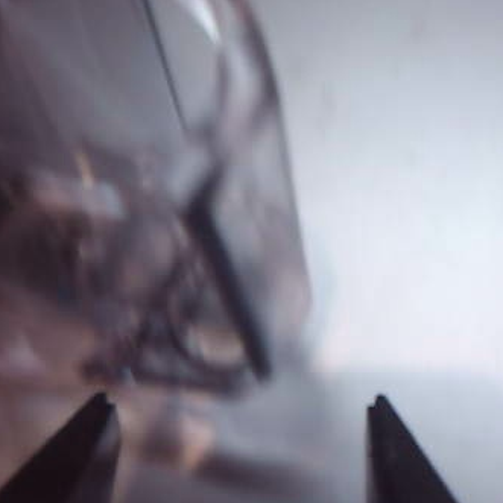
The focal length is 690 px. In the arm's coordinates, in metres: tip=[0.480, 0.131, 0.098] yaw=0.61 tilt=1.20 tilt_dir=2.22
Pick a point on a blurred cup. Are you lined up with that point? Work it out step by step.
Blurred cup: at (75, 170)
Spot straight below the gripper: (288, 492)
Gap right in the picture: about -0.058 m
Gap up in the picture: about 0.075 m
Picture right, in the arm's axes = (cos(yaw), sin(yaw)) = (cos(0.61), sin(0.61)) = (0.820, 0.573)
Picture up, in the arm's axes = (-sin(yaw), cos(yaw)) = (-0.573, 0.820)
Move = gap right * picture right + gap up * picture up = -0.058 * (0.820, 0.573) + 0.075 * (-0.573, 0.820) = (-0.091, 0.028) m
Goal = tip + move = (0.480, 0.131) + (-0.091, 0.028) = (0.389, 0.159) m
Distance to move = sqrt((-0.091)^2 + 0.028^2) = 0.095 m
Lined up (within 0.02 m)? 0.095 >= 0.02, so no
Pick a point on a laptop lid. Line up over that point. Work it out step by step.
Laptop lid: at (453, 139)
Spot straight below the gripper: (288, 492)
Gap right in the picture: about 0.039 m
Gap up in the picture: about 0.077 m
Picture right, in the arm's axes = (cos(yaw), sin(yaw)) = (cos(0.61), sin(0.61)) = (0.820, 0.573)
Picture up, in the arm's axes = (-sin(yaw), cos(yaw)) = (-0.573, 0.820)
Move = gap right * picture right + gap up * picture up = 0.039 * (0.820, 0.573) + 0.077 * (-0.573, 0.820) = (-0.012, 0.085) m
Goal = tip + move = (0.480, 0.131) + (-0.012, 0.085) = (0.468, 0.216) m
Distance to move = sqrt((-0.012)^2 + 0.085^2) = 0.086 m
Lined up before the move (within 0.02 m)? 0.086 >= 0.02, so no
